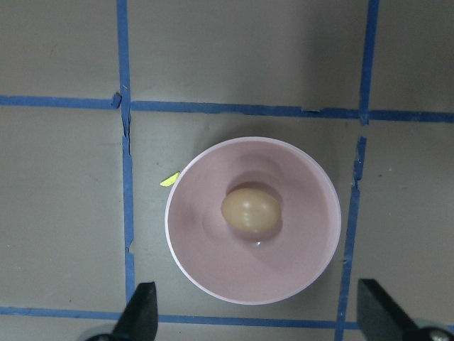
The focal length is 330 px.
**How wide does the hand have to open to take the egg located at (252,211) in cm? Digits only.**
5.7

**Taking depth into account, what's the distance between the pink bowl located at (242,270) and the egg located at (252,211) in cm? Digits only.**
6.2

